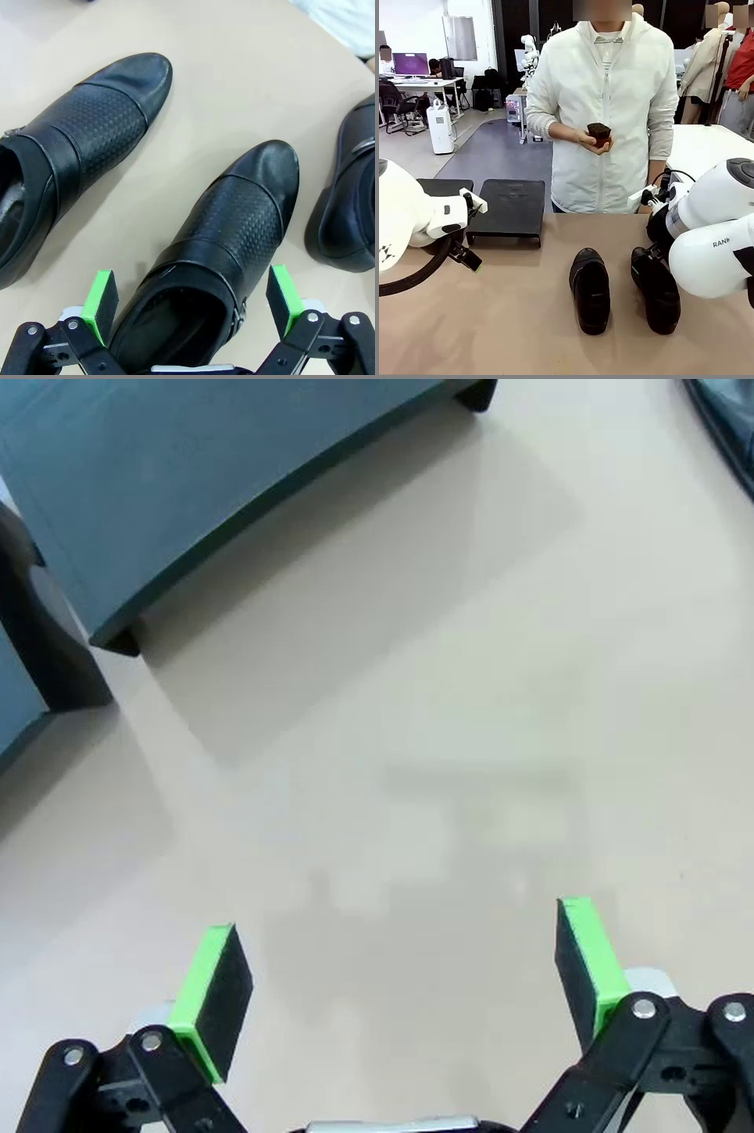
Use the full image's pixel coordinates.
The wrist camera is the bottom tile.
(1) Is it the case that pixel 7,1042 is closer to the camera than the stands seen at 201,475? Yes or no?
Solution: no
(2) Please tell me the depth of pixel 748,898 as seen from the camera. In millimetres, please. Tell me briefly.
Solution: In this image, the depth of pixel 748,898 is roughly 212 millimetres.
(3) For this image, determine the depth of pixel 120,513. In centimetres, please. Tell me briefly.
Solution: Measured from the camera, pixel 120,513 is 21.0 centimetres away.
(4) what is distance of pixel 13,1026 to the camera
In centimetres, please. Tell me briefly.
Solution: The z-distance from the camera to pixel 13,1026 is 27.6 centimetres.
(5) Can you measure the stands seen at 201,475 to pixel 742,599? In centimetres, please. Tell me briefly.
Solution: Going straight from the stands seen at 201,475 to pixel 742,599 covers 25.1 centimetres.
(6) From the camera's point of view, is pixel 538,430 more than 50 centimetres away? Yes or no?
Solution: no
